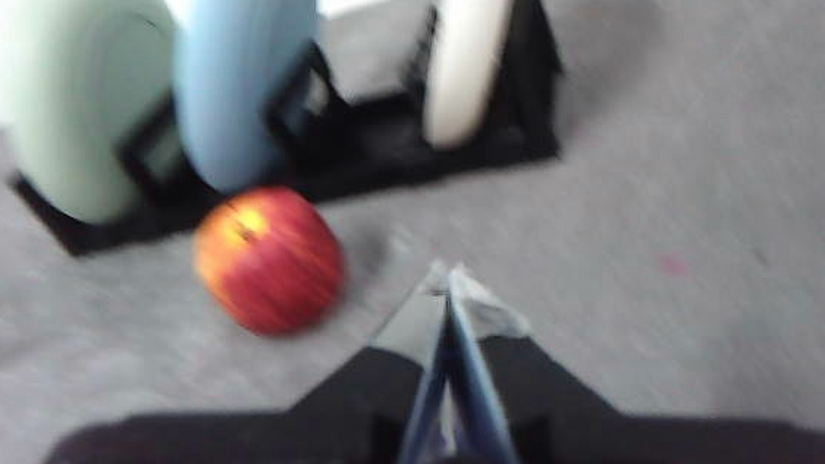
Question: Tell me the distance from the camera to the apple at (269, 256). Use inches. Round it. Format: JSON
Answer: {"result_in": 13}

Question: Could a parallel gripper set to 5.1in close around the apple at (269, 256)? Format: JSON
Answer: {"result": true}

